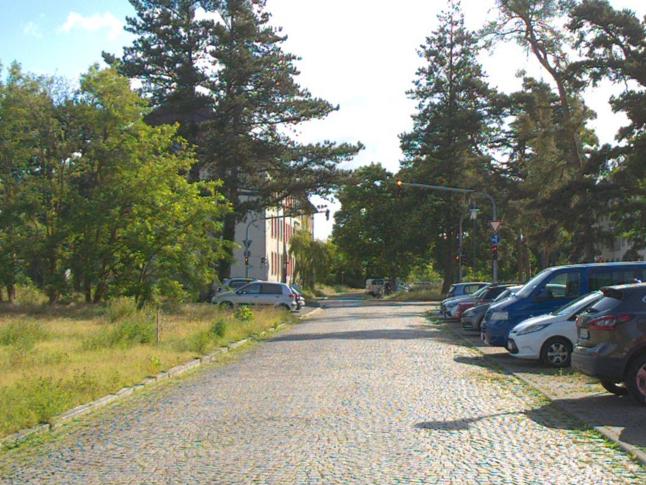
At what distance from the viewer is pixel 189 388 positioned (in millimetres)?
15649

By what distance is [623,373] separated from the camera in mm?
12984

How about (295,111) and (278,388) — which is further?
(295,111)

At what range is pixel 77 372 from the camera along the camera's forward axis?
54.6ft

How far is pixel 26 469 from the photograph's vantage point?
9042mm

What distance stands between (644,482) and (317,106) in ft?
201

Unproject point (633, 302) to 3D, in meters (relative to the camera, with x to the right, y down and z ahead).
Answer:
(4.10, 0.75, 13.20)

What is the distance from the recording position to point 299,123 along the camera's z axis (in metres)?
68.6

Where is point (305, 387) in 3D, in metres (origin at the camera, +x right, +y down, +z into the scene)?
(-0.25, 2.03, 14.94)

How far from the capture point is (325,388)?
583 inches

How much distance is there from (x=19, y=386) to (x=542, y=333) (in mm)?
9816

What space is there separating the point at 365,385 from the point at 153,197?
1136 inches

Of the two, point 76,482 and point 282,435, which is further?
point 282,435

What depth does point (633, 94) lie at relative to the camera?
43.9 meters

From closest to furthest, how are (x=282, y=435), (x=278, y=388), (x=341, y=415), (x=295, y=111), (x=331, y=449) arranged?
1. (x=331, y=449)
2. (x=282, y=435)
3. (x=341, y=415)
4. (x=278, y=388)
5. (x=295, y=111)

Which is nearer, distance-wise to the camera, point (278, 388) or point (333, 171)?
point (278, 388)

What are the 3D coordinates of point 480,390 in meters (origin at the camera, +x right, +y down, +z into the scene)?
(2.30, 2.05, 14.70)

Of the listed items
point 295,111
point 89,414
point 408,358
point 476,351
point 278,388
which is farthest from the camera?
point 295,111

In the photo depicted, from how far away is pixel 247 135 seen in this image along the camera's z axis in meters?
69.0

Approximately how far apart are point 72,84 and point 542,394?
3507 centimetres

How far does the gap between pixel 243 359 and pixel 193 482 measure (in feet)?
46.1

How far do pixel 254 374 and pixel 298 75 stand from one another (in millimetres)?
55320

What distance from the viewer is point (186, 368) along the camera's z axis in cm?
1928
